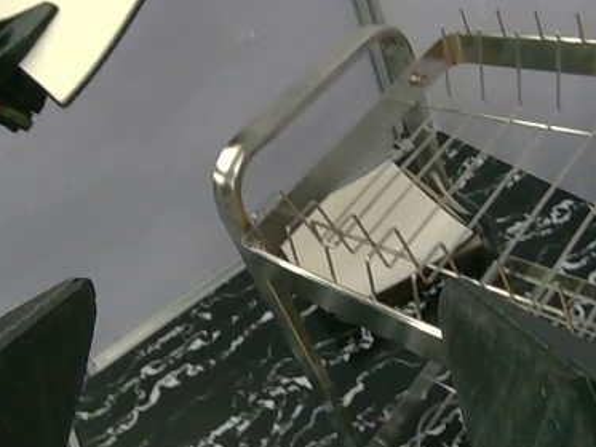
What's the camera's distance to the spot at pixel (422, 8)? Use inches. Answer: Roughly 33.3 in.
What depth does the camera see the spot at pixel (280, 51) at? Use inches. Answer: Estimated at 35.8 in.
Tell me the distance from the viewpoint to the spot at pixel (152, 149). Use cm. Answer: Its depth is about 87.8 cm.
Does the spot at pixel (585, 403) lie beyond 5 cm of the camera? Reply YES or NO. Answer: YES
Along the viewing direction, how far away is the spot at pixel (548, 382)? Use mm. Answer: Approximately 92 mm.
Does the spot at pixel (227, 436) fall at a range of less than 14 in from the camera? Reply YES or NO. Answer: NO
